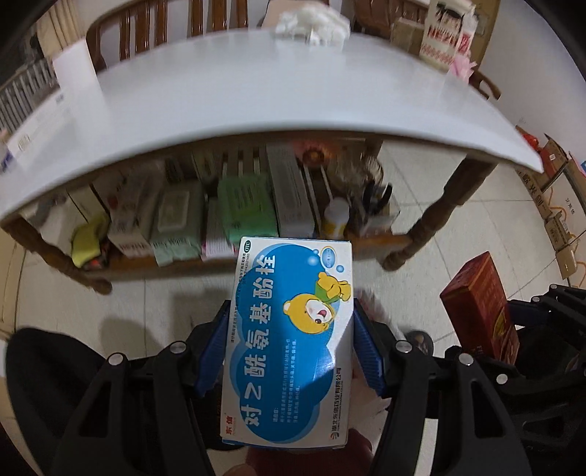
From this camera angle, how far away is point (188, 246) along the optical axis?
1.299 feet

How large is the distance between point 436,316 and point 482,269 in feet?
2.04

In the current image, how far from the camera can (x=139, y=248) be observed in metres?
0.40

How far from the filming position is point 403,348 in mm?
73

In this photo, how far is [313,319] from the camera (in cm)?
10.2

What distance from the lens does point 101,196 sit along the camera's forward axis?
370 mm

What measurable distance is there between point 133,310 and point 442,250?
3.461 ft

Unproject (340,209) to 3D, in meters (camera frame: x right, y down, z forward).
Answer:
(0.093, -0.068, 0.410)

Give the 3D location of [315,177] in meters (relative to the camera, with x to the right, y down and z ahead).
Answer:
(0.064, -0.179, 0.568)

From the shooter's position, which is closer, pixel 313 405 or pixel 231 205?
pixel 313 405

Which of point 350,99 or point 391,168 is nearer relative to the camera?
point 350,99

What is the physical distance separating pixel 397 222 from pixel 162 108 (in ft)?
2.49

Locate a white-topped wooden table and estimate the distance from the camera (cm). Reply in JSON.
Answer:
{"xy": [256, 91], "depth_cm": 13.3}

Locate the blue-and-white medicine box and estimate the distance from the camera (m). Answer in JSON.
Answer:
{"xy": [289, 330], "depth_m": 0.099}

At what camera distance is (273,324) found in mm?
100

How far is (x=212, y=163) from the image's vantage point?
1.522ft

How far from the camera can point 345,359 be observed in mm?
94

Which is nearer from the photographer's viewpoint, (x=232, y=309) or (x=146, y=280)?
(x=232, y=309)

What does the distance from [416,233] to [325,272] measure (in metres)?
0.45
